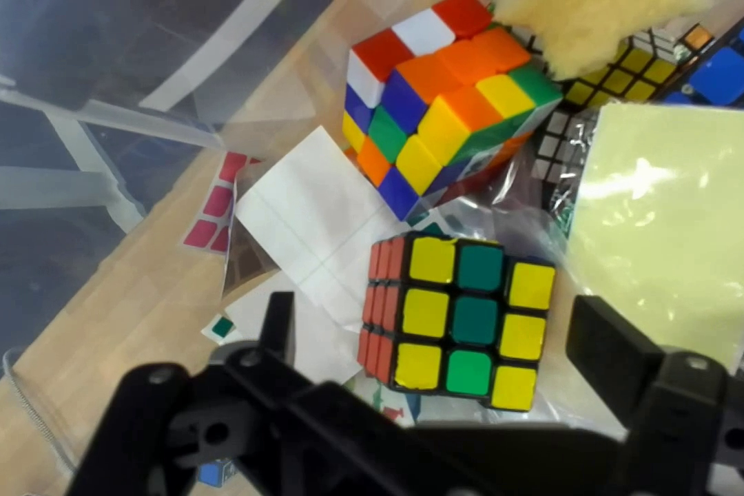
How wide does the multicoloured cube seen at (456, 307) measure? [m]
~0.069 m

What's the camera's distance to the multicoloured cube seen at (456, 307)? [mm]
~173 mm

